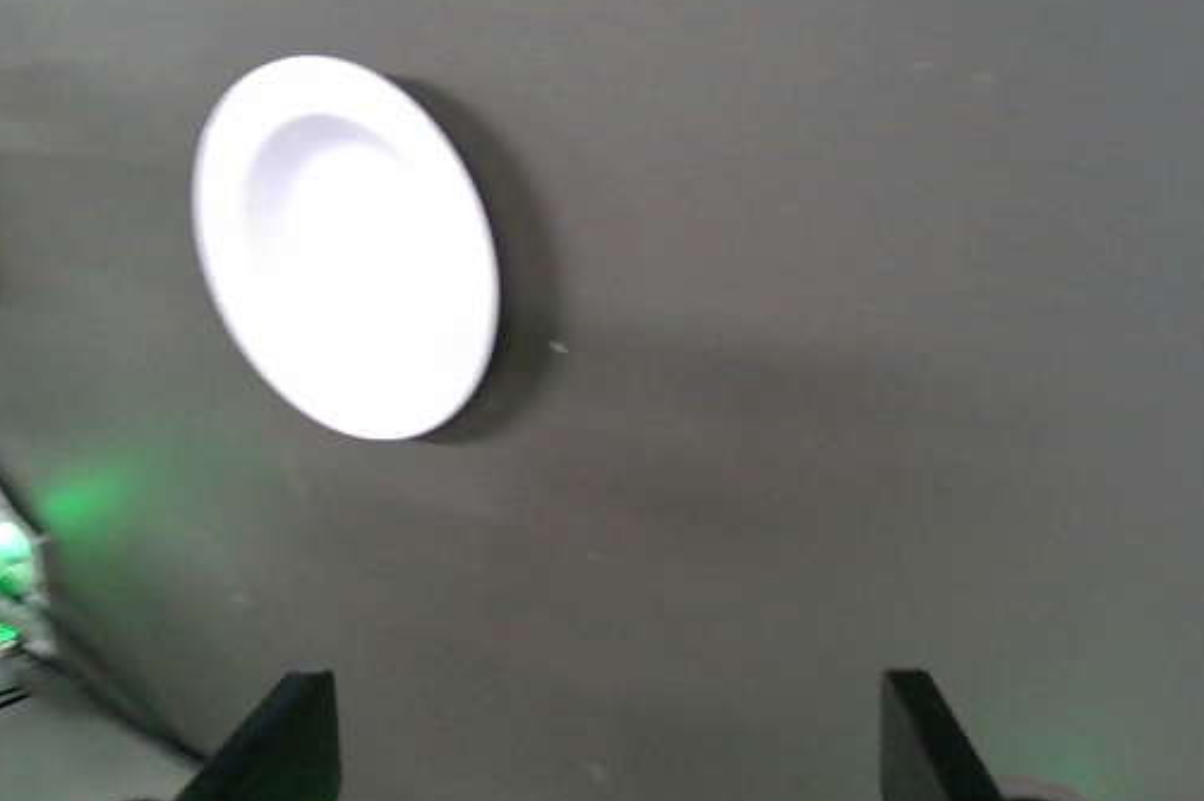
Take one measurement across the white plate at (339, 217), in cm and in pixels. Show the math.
Real span ≈ 21.6 cm
Opposite edges: (284, 62), (409, 437)
Apparent span = √((409 − 284)² + (437 − 62)²) = 395 px
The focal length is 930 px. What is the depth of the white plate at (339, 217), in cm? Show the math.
Distance from the camera = focal length × real span ÷ apparent span = 930 × 21.6 ÷ 395 = 50.9 cm
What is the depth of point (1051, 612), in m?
0.437
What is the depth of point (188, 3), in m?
0.555
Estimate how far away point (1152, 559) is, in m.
0.409
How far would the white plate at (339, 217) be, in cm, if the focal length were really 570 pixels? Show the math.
Distance from the camera = focal length × real span ÷ apparent span = 570 × 21.6 ÷ 395 = 31.2 cm
